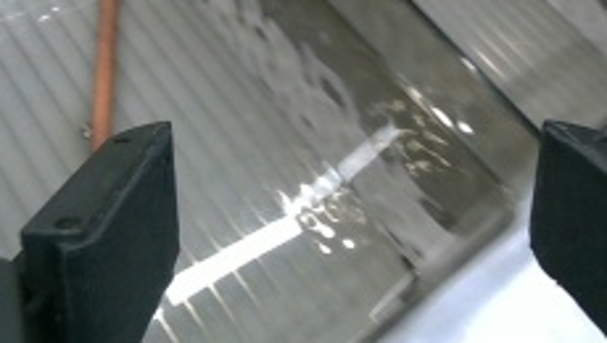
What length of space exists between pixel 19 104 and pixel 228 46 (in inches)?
3.66

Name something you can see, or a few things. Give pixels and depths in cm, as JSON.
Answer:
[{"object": "chopstick", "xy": [104, 27], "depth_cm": 25.6}]

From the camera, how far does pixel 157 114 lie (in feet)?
0.799

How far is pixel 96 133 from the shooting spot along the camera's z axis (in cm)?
23.2

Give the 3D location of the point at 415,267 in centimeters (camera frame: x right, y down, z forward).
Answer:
(4.5, 3.8, 23.1)

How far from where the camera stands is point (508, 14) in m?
0.311

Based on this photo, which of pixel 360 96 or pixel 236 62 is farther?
pixel 236 62

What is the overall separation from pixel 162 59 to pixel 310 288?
0.398ft

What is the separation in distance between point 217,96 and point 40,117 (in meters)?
0.073

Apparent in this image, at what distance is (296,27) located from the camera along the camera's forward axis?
0.212m

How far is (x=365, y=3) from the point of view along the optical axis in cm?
21.6

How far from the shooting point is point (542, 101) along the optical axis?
0.284m

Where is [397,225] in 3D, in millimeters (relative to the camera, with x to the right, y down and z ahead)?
(37, 21, 227)

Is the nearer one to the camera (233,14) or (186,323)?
(186,323)

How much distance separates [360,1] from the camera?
0.718 feet

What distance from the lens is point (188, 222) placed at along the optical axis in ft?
0.734

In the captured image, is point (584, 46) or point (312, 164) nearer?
point (312, 164)
